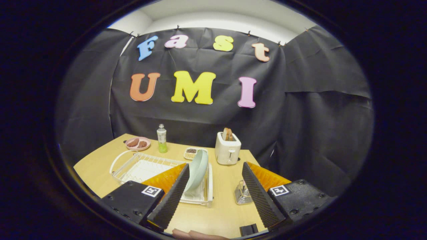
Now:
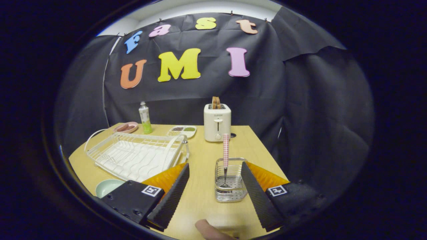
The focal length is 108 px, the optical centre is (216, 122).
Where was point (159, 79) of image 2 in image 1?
[172, 99]
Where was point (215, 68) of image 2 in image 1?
[226, 96]
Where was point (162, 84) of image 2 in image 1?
[175, 104]
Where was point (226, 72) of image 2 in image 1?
[235, 101]
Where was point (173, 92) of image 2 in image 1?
[184, 114]
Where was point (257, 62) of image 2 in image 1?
[263, 92]
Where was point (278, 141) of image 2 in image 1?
[269, 161]
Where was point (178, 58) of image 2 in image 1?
[193, 81]
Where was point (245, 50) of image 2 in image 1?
[255, 80]
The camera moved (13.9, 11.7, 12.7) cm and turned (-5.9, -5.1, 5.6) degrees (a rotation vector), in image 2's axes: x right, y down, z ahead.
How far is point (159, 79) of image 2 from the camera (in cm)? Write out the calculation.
Same point in image 1: (172, 99)
Lens distortion: too large to triangulate
Depth ≈ 69.6 cm
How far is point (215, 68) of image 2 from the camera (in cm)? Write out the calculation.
Same point in image 1: (226, 96)
Lens distortion: too large to triangulate
Depth ≈ 69.7 cm
